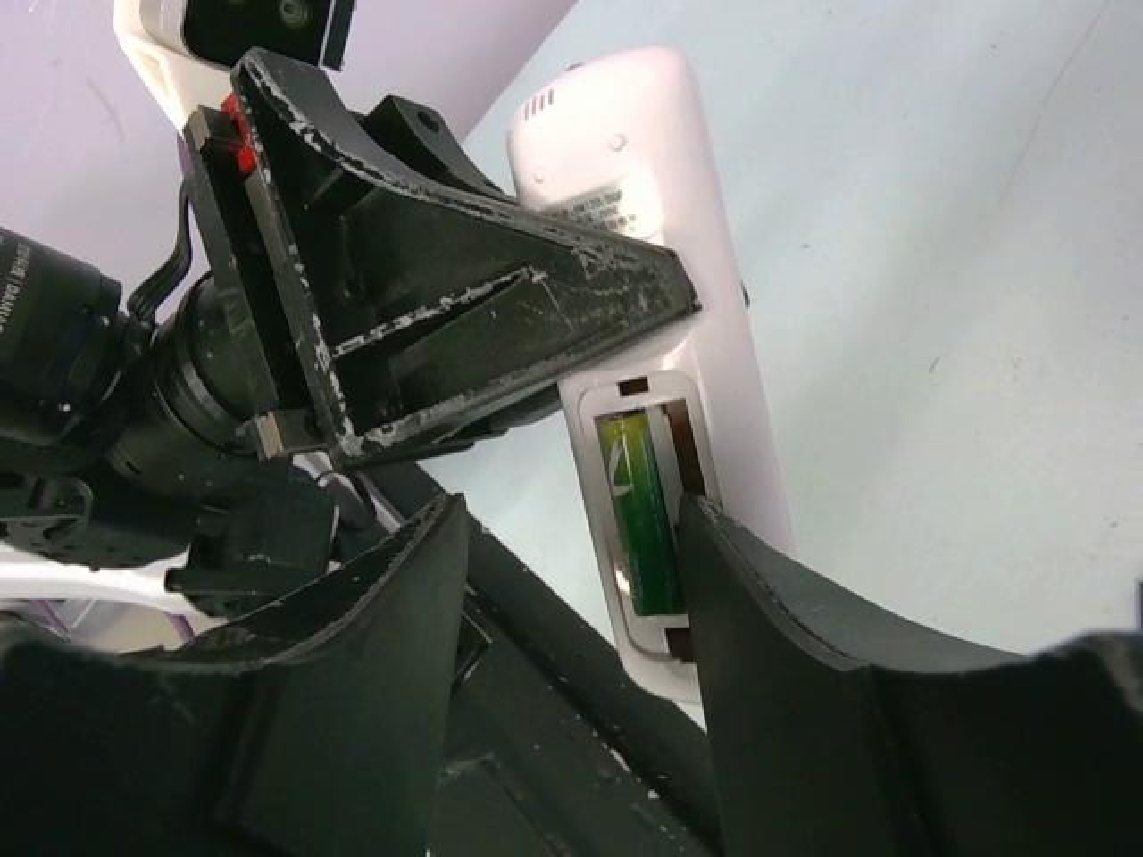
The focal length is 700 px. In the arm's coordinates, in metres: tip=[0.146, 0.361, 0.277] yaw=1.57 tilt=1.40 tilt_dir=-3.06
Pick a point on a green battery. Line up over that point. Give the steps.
Green battery: pixel (625, 432)
Spot straight below the gripper: (591, 524)
Gap right in the image ≈ 0.013 m
Gap up in the image ≈ 0.015 m
Image right, in the arm's axes = (cos(yaw), sin(yaw)) = (cos(1.57), sin(1.57)) = (0.001, 1.000)
Image up, in the arm's axes = (-sin(yaw), cos(yaw)) = (-1.000, 0.001)
Move = gap right × image right + gap up × image up = 0.013 × (0.001, 1.000) + 0.015 × (-1.000, 0.001) = (-0.015, 0.013) m
Target = tip + move = (0.146, 0.361) + (-0.015, 0.013) = (0.131, 0.374) m
Distance to move = √((-0.015)² + 0.013²) = 0.01985 m
Lined up to begin with (within 0.02 m)? 0.01985 < 0.02, so yes
